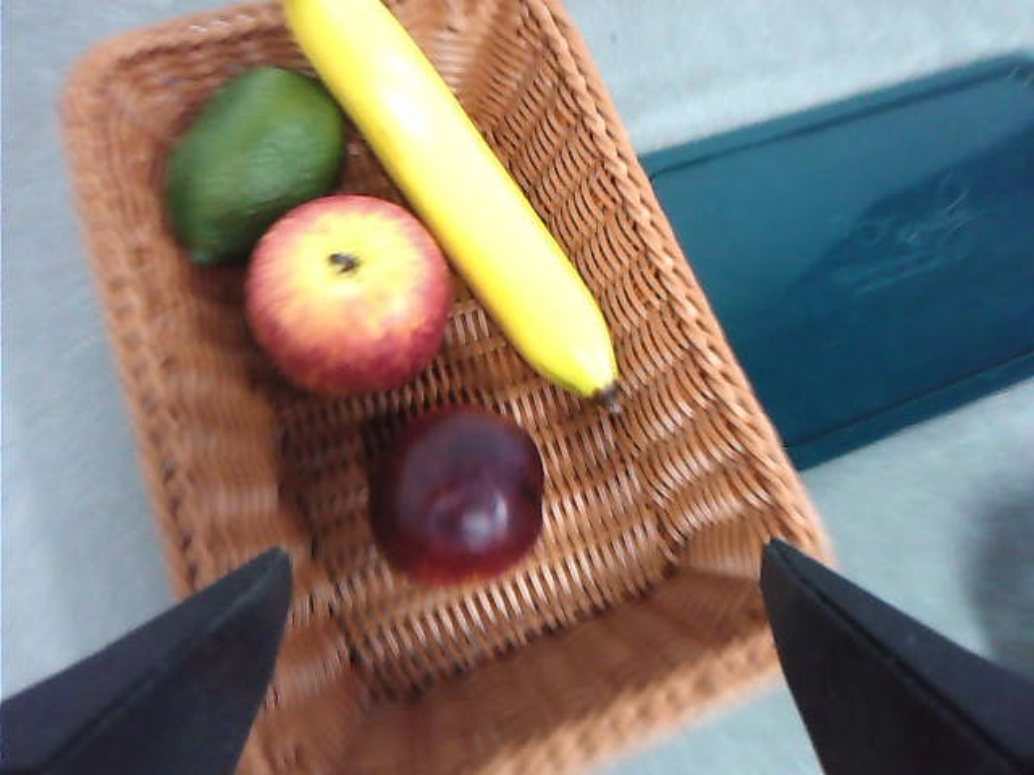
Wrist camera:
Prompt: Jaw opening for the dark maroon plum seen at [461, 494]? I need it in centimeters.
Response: 5.8

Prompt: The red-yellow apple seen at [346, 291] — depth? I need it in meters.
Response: 0.239

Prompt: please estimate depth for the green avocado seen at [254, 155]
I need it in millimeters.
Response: 267

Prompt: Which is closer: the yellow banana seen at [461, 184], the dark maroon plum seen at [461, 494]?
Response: dark maroon plum

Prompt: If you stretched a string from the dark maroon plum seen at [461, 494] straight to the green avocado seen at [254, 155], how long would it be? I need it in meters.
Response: 0.147

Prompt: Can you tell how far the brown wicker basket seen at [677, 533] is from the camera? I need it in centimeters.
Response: 29.0

